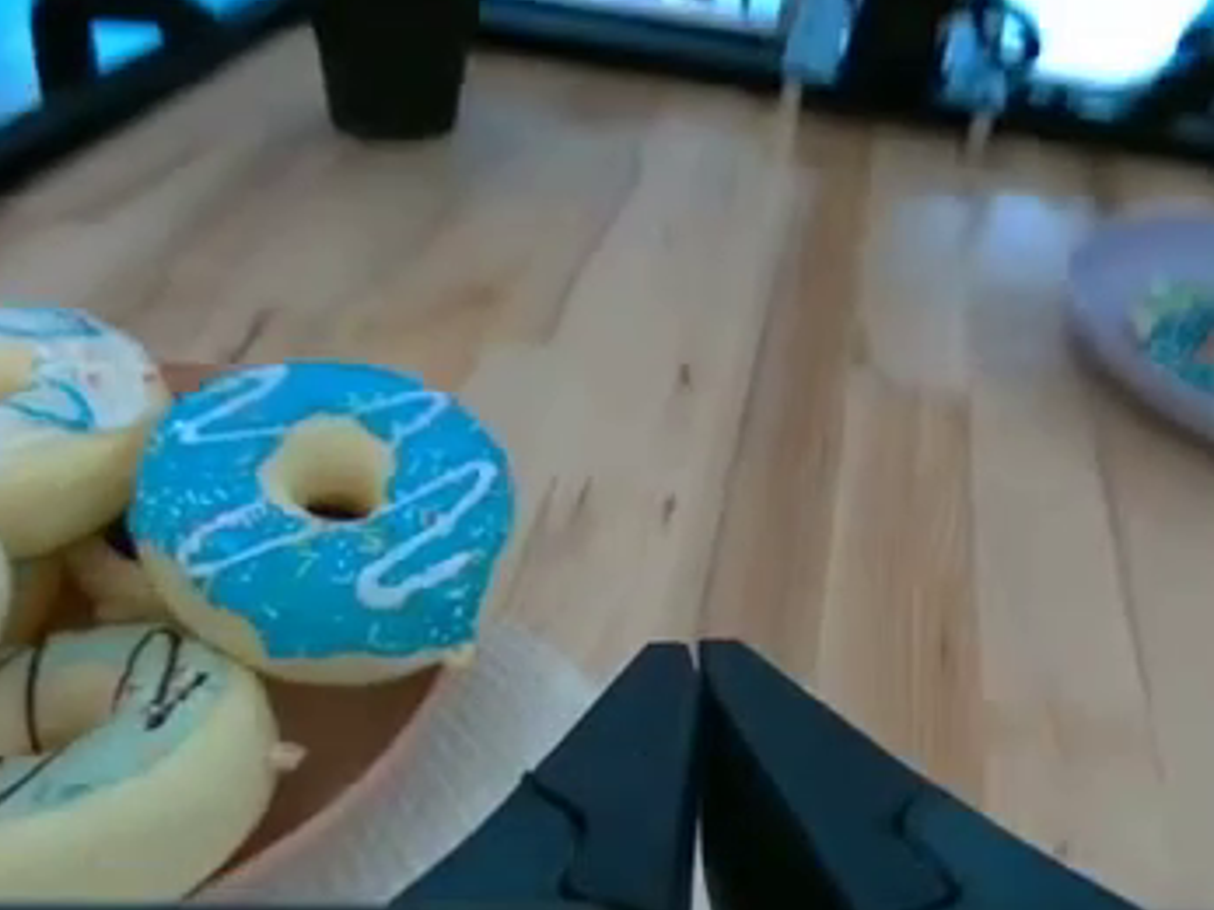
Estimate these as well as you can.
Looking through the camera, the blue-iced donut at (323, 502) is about 24.9 centimeters away.
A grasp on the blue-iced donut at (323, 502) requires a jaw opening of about 7.5 centimeters.
